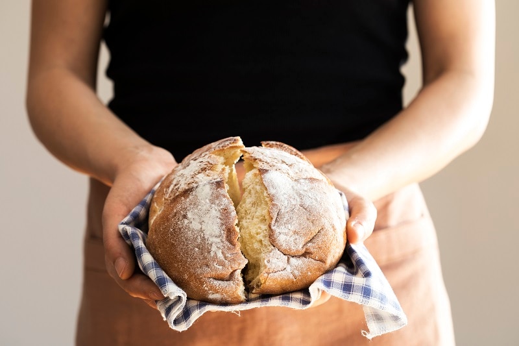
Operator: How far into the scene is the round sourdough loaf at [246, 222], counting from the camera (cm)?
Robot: Depth: 94.2 centimetres.
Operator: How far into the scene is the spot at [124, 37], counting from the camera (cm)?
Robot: Depth: 124.1 centimetres.
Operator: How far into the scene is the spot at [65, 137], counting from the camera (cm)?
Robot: Depth: 117.6 centimetres.
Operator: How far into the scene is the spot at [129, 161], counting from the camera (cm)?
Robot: Depth: 106.3 centimetres.
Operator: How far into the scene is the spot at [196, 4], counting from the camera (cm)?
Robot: Depth: 119.3 centimetres.
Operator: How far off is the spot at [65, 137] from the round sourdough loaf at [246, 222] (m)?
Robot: Estimated: 0.350 metres.
